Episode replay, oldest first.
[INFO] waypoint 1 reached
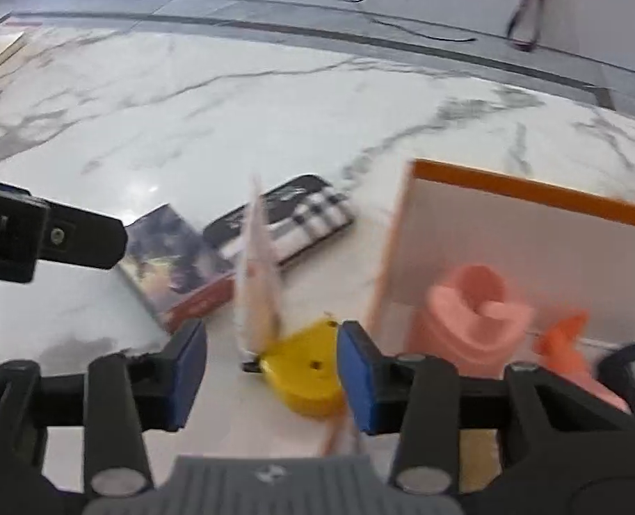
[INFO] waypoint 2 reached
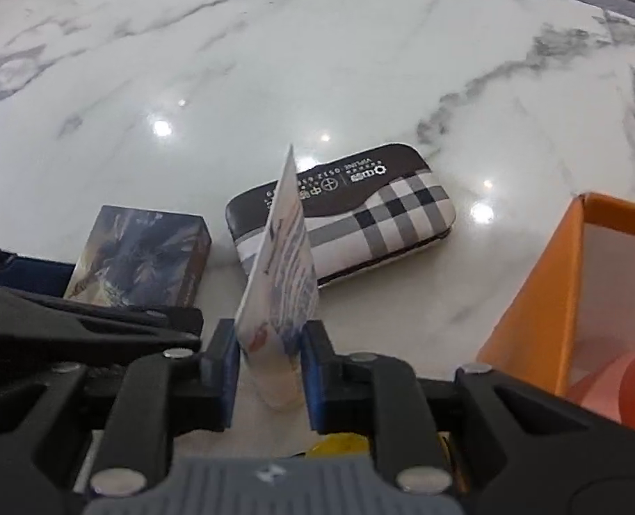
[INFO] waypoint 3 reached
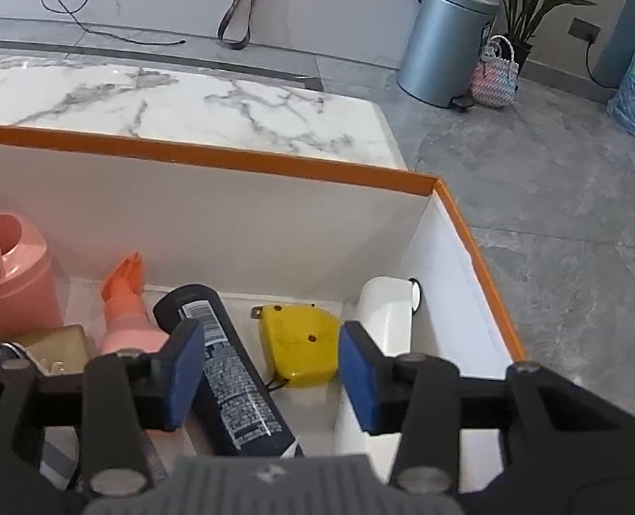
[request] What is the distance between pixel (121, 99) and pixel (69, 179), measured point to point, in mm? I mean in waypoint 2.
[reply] Looks like 72 millimetres.
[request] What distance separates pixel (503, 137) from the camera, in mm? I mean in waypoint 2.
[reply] Its depth is about 295 millimetres.
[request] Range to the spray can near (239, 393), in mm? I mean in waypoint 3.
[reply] Roughly 258 millimetres from the viewpoint.
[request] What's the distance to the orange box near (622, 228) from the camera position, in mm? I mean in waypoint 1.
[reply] That's 242 millimetres.
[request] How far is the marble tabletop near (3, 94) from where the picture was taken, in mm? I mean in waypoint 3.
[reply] Estimated at 451 millimetres.
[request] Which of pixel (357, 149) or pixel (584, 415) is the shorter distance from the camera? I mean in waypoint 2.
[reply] Pixel (584, 415) is closest.
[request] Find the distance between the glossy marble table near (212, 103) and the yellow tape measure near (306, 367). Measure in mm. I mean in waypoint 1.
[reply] I get 322 millimetres.
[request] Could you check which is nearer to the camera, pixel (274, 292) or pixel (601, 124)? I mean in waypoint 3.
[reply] Pixel (274, 292) is nearer the lens.
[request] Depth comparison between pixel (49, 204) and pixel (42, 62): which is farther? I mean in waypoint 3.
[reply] That's pixel (42, 62).
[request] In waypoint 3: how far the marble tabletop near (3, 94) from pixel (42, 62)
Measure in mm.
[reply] Looks like 85 millimetres.
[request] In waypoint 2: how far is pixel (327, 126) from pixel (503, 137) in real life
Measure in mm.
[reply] ~107 millimetres
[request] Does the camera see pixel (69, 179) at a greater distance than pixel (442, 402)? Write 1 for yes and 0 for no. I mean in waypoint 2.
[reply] 1
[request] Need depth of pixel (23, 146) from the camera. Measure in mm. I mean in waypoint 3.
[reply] That's 239 millimetres.
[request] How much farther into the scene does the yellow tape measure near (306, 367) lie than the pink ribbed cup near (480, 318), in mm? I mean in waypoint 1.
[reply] Just about 62 millimetres.
